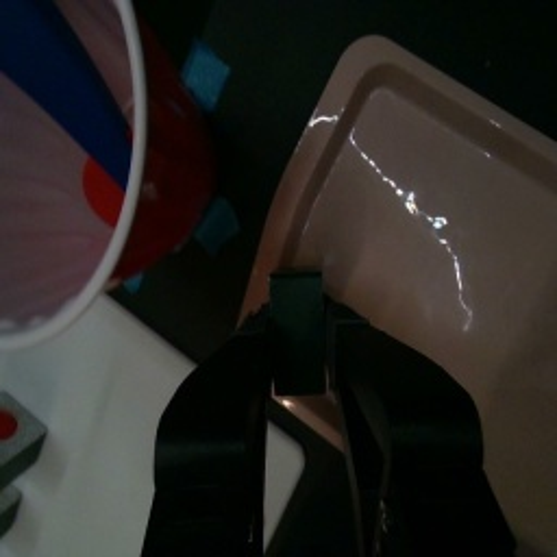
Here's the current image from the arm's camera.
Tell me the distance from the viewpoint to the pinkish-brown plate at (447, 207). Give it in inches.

6.7 in.

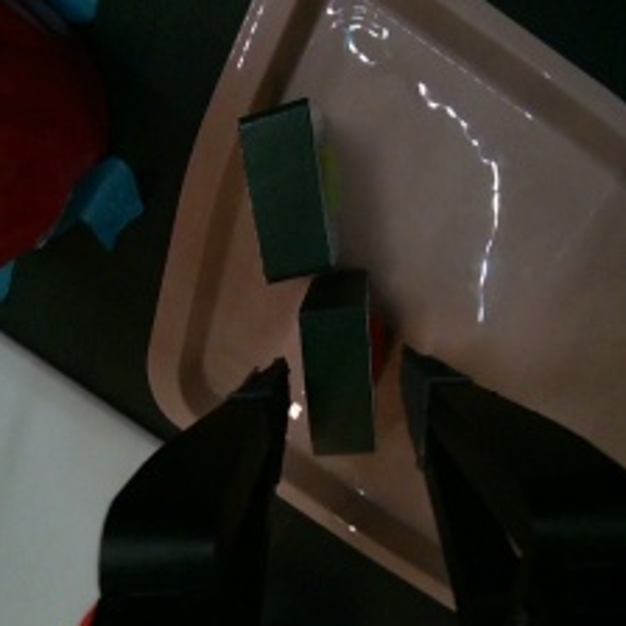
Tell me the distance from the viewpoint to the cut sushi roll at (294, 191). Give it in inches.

5.0 in.

